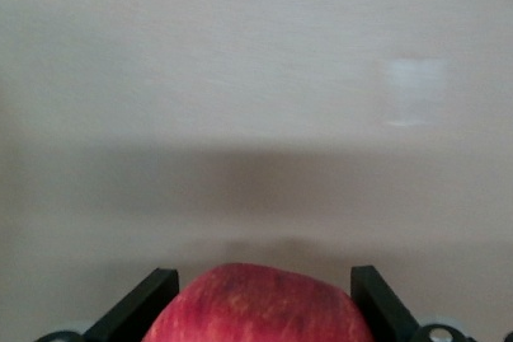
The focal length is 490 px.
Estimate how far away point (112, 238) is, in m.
0.215
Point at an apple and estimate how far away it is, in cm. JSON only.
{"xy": [248, 335], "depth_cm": 10.9}
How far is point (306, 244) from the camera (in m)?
0.217
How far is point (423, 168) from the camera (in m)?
0.218
